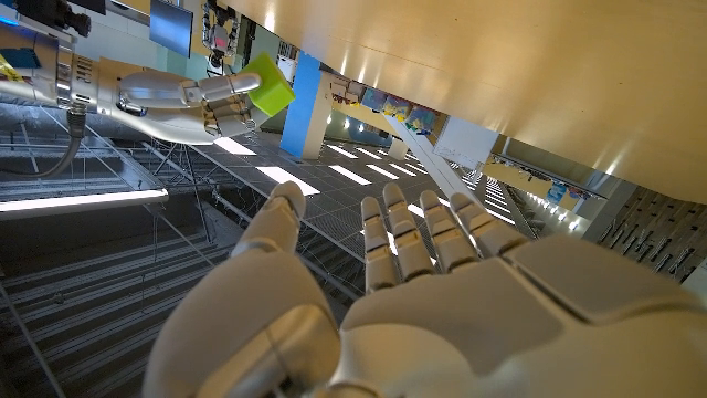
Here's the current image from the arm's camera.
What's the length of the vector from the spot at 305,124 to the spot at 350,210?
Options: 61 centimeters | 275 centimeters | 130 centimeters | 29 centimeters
275 centimeters
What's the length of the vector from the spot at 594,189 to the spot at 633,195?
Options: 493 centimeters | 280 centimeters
280 centimeters
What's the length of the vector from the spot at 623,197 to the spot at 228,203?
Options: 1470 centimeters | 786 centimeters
786 centimeters
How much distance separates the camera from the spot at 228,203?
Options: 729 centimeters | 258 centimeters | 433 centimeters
433 centimeters
